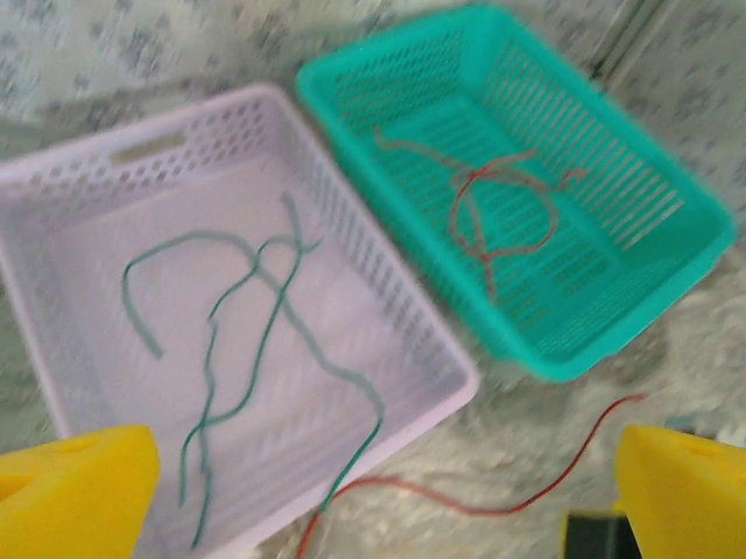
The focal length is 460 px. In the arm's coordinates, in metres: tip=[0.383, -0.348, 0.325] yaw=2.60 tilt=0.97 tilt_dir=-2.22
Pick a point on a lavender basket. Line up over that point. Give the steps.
Lavender basket: at (373, 250)
Going straight down, the gripper lands at: (326, 513)
Offset right in the picture ≈ 0.025 m
Offset up in the picture ≈ 0.193 m
Picture right, in the arm's axes = (cos(yaw), sin(yaw)) = (cos(2.60), sin(2.60)) = (-0.857, 0.516)
Picture up, in the arm's axes = (-sin(yaw), cos(yaw)) = (-0.516, -0.857)
Move = offset right · picture right + offset up · picture up = 0.025 · (-0.857, 0.516) + 0.193 · (-0.516, -0.857) = (-0.121, -0.153) m
New position = tip + move = (0.383, -0.348) + (-0.121, -0.153) = (0.262, -0.501) m
Length of the move = √((-0.121)² + (-0.153)²) = 0.195 m
Already lined up (within 0.02 m)? 0.195 ≥ 0.02, so no
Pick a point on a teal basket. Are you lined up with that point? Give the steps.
Teal basket: at (548, 361)
Going straight down, the gripper lands at: (326, 513)
Offset right in the picture ≈ 0.153 m
Offset up in the picture ≈ 0.098 m
Picture right, in the arm's axes = (cos(yaw), sin(yaw)) = (cos(2.60), sin(2.60)) = (-0.857, 0.516)
Picture up, in the arm's axes = (-sin(yaw), cos(yaw)) = (-0.516, -0.857)
Move = offset right · picture right + offset up · picture up = 0.153 · (-0.857, 0.516) + 0.098 · (-0.516, -0.857) = (-0.182, -0.005) m
New position = tip + move = (0.383, -0.348) + (-0.182, -0.005) = (0.201, -0.353) m
Length of the move = √((-0.182)² + (-0.005)²) = 0.182 m
Lined up (within 0.02 m)? 0.182 ≥ 0.02, so no
